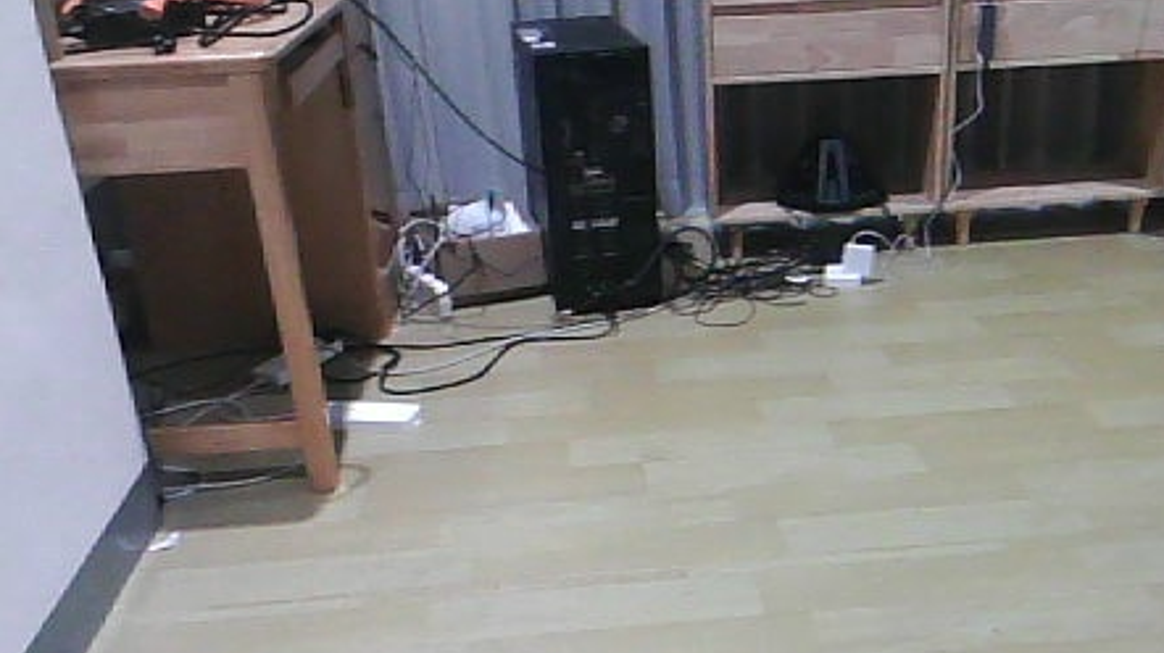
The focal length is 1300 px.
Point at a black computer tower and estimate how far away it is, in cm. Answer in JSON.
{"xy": [583, 67], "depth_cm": 274.5}
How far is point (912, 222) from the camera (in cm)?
334.8
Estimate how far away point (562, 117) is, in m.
2.790
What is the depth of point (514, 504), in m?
2.167
